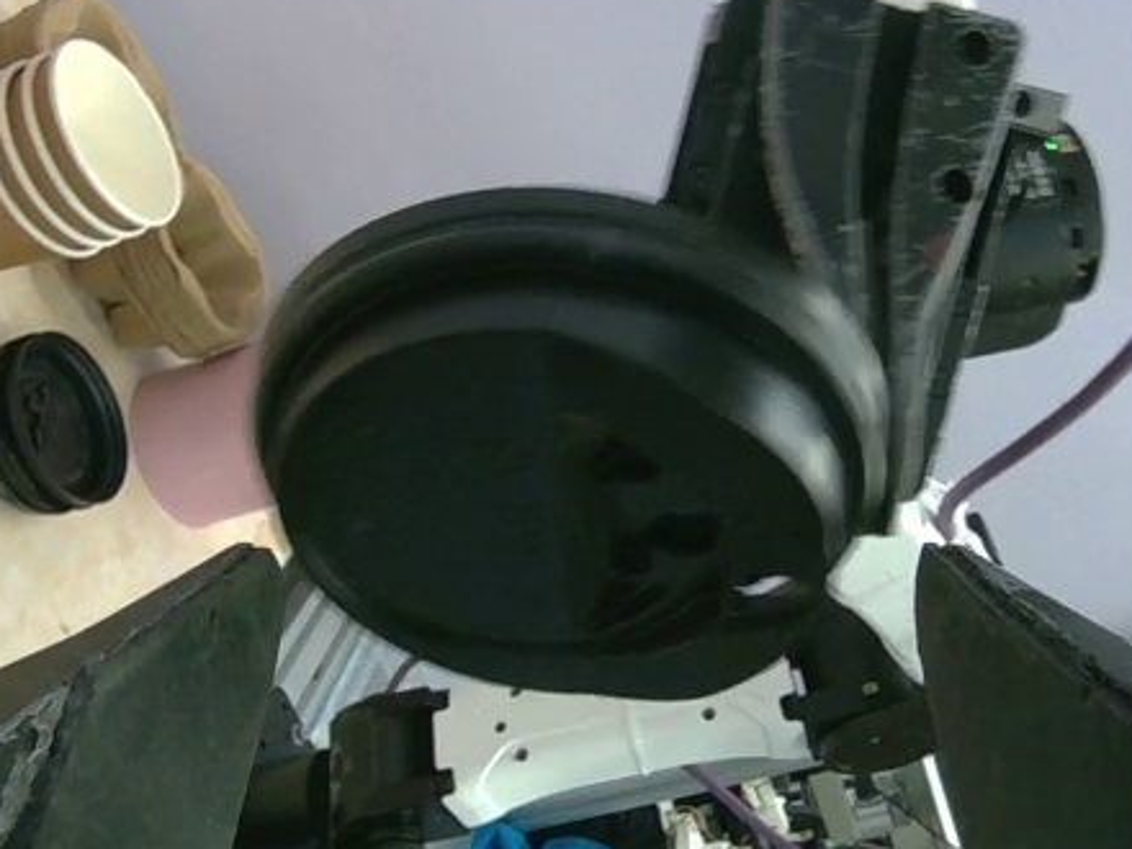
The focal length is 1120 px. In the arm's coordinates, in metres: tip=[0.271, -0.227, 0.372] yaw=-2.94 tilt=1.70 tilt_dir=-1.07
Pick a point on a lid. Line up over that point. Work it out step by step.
Lid: at (577, 443)
Where the gripper would land: (592, 561)
Offset right in the picture ≈ -0.020 m
Offset up in the picture ≈ -0.003 m
Picture right, in the arm's axes = (cos(yaw), sin(yaw)) = (cos(-2.94), sin(-2.94)) = (-0.980, -0.200)
Picture up, in the arm's axes = (-sin(yaw), cos(yaw)) = (0.200, -0.980)
Move = offset right · picture right + offset up · picture up = -0.020 · (-0.980, -0.200) + (-0.003) · (0.200, -0.980) = (0.019, 0.007) m
New position = tip + move = (0.271, -0.227) + (0.019, 0.007) = (0.290, -0.220) m
Distance to move = √(0.019² + 0.007²) = 0.02025 m
Lined up before moving (within 0.02 m)? 0.02025 ≥ 0.02, so no
